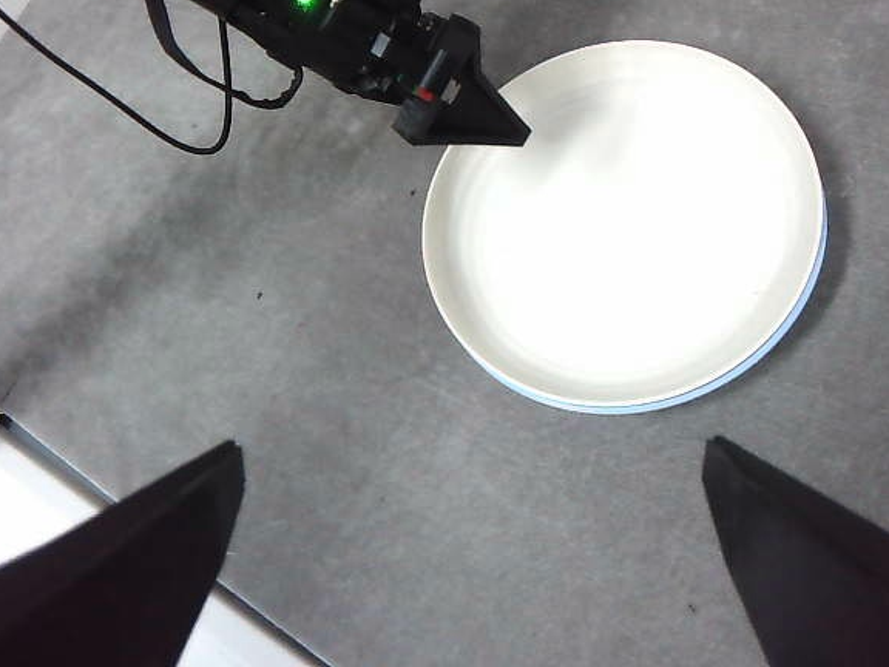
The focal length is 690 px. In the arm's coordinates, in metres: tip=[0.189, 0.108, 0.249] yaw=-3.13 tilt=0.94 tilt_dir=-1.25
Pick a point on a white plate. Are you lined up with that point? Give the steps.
White plate: at (618, 264)
Going straight down, the gripper lands at: (669, 595)
Error right in the picture ~ -0.004 m
Error up in the picture ~ 0.163 m
Picture right, in the arm's axes = (cos(yaw), sin(yaw)) = (cos(-3.13), sin(-3.13)) = (-1.000, -0.012)
Picture up, in the arm's axes = (-sin(yaw), cos(yaw)) = (0.012, -1.000)
Move = error right * picture right + error up * picture up = -0.004 * (-1.000, -0.012) + 0.163 * (0.012, -1.000) = (0.006, -0.163) m
New position = tip + move = (0.189, 0.108) + (0.006, -0.163) = (0.195, -0.055) m
Distance to move = sqrt(0.006**2 + (-0.163)**2) = 0.163 m
Lined up (within 0.02 m)? 0.163 >= 0.02, so no
